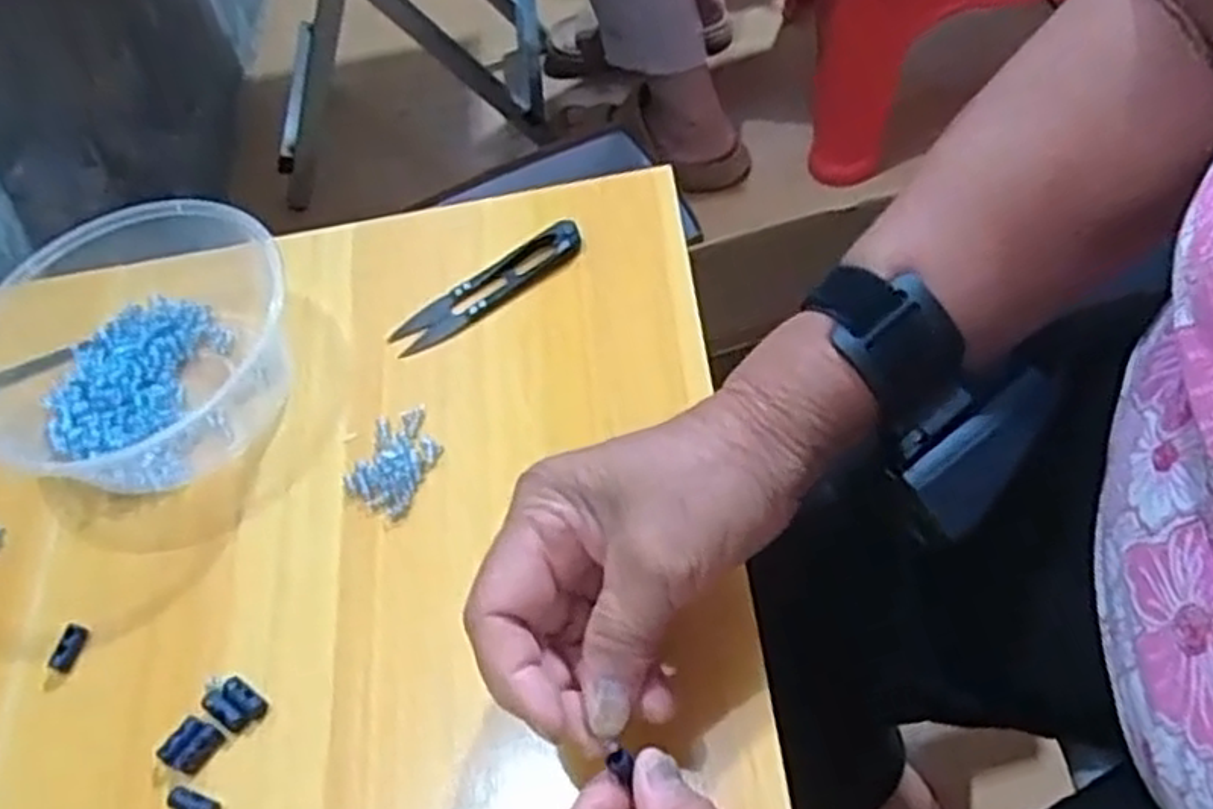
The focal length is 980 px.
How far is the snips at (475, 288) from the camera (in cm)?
47.1
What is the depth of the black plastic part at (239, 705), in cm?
37.1
